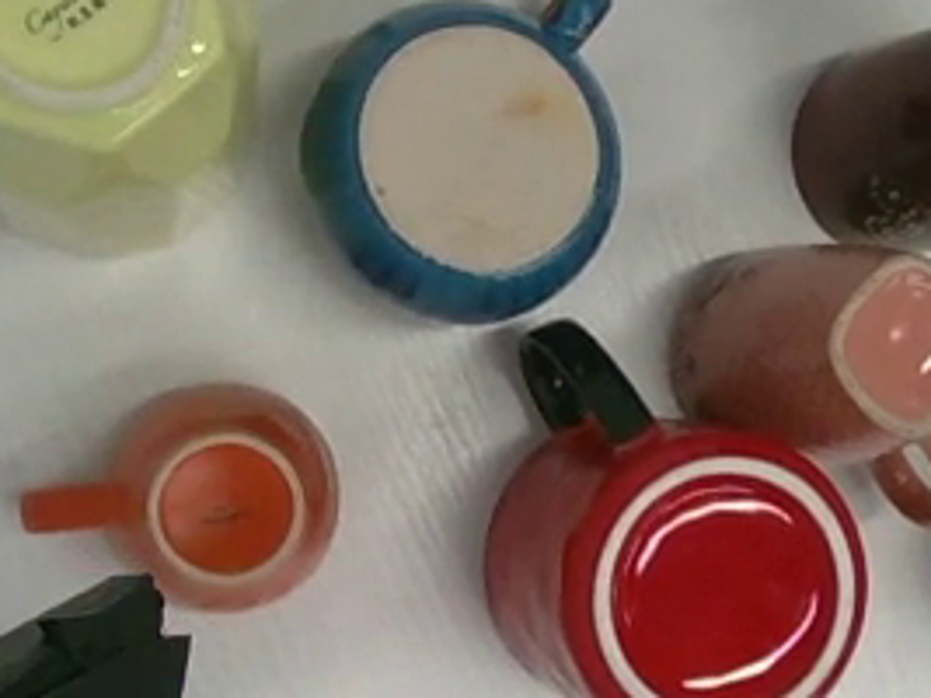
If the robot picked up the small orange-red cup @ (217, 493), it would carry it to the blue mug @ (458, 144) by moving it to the right in the frame.
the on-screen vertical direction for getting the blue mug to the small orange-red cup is down
